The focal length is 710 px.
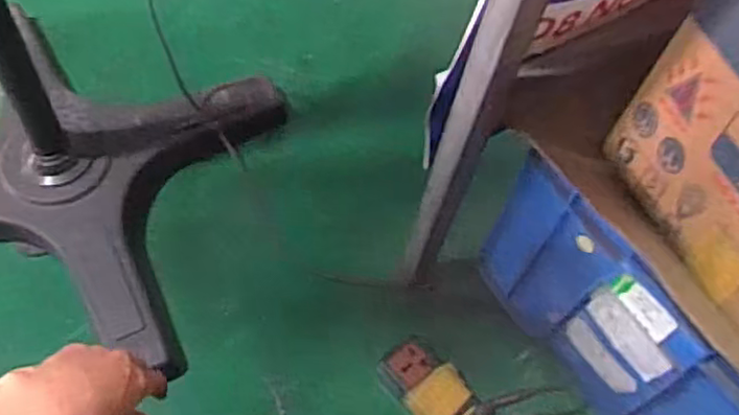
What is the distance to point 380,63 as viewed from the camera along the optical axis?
3.483 ft

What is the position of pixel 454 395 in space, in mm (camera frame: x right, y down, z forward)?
(97, 216, 813)

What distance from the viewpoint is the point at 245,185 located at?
99.0 centimetres

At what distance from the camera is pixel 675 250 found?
2.113 ft

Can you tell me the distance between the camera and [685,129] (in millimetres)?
593

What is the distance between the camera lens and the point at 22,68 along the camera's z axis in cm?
72.3

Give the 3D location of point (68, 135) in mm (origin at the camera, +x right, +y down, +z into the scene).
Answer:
(-383, -92, 876)

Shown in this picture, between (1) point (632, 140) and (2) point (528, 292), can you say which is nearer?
(1) point (632, 140)

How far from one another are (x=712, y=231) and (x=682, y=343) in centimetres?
10.9

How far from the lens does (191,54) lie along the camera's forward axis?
1048 mm

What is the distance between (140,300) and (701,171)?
23.64 inches

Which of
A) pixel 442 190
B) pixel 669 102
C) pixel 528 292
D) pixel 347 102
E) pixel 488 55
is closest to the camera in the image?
pixel 488 55

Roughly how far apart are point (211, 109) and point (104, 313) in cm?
31.1

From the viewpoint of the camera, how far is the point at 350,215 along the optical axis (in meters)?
0.962

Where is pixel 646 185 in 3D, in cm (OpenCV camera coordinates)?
(24.4, -1.9, 65.3)

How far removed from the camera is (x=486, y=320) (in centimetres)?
97.0

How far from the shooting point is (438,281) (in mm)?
981

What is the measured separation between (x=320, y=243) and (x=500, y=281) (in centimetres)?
23.9

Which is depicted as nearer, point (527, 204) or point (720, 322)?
point (720, 322)

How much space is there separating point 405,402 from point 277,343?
18.1 centimetres

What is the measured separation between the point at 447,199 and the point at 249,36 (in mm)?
529

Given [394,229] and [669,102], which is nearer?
[669,102]

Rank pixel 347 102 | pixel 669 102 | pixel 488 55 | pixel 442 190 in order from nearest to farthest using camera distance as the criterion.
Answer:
pixel 488 55, pixel 669 102, pixel 442 190, pixel 347 102
